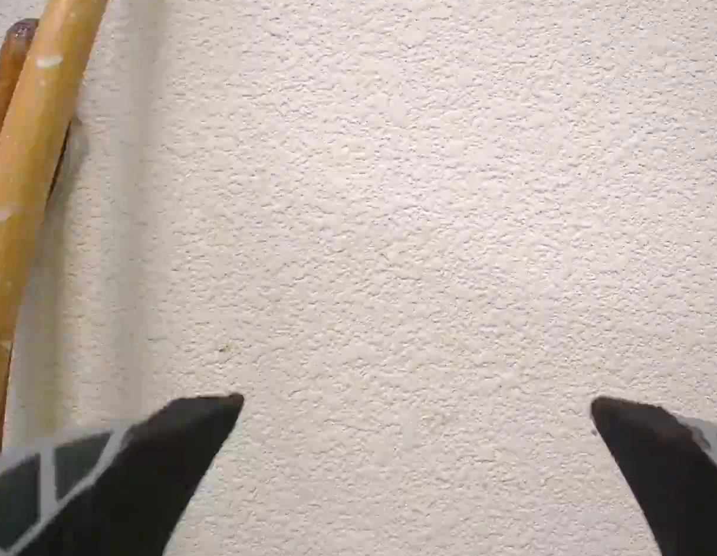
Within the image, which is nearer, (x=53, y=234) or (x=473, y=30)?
(x=473, y=30)

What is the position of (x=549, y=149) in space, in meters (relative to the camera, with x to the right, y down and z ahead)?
(0.090, -0.061, 0.262)

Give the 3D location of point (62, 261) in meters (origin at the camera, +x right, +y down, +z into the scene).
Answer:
(-0.149, -0.008, 0.288)

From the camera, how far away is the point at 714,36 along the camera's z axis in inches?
9.99

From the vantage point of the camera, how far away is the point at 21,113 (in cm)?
21.3

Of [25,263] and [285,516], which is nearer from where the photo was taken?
[25,263]

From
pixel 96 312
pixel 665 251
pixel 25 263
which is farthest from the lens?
pixel 96 312

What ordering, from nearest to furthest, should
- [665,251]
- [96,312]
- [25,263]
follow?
[25,263]
[665,251]
[96,312]

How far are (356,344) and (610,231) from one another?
0.131 m

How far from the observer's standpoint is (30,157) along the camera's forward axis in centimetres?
21.1

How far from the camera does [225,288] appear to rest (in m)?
0.278

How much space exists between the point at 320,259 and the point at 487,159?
9.2cm

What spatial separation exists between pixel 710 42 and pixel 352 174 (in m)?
0.190

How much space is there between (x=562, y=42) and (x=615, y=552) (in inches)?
9.70

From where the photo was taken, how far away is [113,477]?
85 millimetres

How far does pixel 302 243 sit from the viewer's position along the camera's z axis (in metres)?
0.274

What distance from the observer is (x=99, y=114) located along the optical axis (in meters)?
0.287

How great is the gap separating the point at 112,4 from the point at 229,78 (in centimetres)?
7.9

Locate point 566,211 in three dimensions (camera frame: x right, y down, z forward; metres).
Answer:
(0.097, -0.031, 0.260)

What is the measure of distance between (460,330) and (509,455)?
0.063 m

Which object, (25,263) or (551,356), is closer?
(25,263)

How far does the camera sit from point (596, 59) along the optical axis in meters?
0.260

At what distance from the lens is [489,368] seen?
0.263 metres
